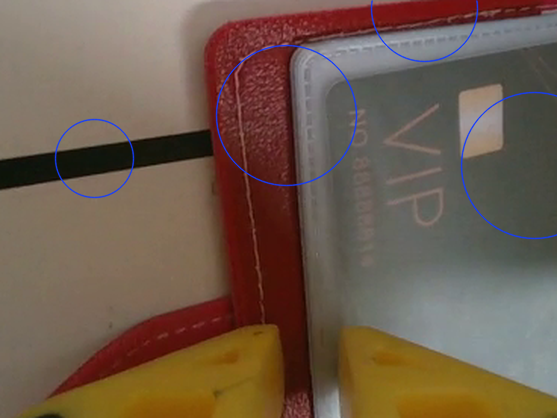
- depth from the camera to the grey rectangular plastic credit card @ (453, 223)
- It's 9.8 cm away.
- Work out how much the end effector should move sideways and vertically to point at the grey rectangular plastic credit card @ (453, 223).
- That's 2.4 cm right and 1.6 cm up.
